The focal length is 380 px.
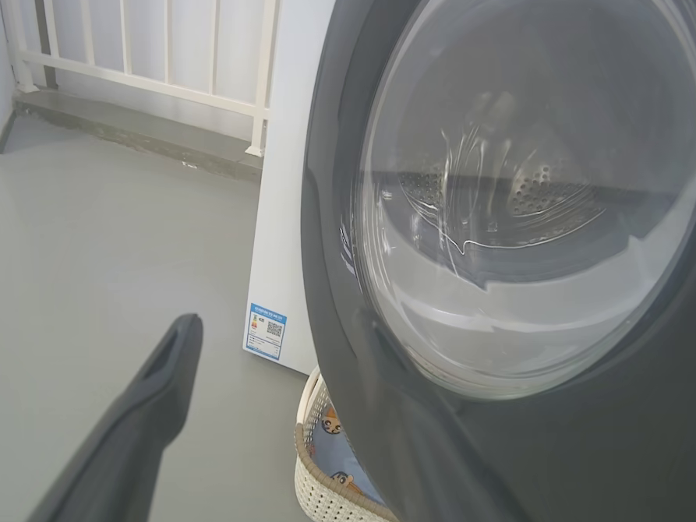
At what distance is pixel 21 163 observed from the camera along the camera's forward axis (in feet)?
3.406

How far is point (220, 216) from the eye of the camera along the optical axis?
1046mm

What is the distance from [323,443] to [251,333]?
21.5 cm

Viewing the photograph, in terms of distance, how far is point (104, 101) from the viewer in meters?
1.287

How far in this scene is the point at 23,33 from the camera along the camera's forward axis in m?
1.123

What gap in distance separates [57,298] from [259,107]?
0.779 m

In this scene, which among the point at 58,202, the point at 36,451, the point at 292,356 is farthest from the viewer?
the point at 58,202

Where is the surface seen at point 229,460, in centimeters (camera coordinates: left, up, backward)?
(16.5, -28.1, -52.4)

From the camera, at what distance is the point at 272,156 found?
0.486m

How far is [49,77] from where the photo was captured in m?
1.225

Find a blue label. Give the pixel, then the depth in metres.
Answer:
[266, 329], 0.635 metres

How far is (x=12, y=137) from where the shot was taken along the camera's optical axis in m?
1.143

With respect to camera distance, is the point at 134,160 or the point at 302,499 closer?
the point at 302,499

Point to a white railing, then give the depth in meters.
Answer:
[125,46], 1.127 meters

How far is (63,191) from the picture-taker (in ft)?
3.166

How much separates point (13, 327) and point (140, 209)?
0.472 m

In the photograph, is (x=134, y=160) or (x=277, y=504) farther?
(x=134, y=160)

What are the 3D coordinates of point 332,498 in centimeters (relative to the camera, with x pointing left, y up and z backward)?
(1.8, -26.6, -43.6)

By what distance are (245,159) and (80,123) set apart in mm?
614

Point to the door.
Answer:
(569,452)
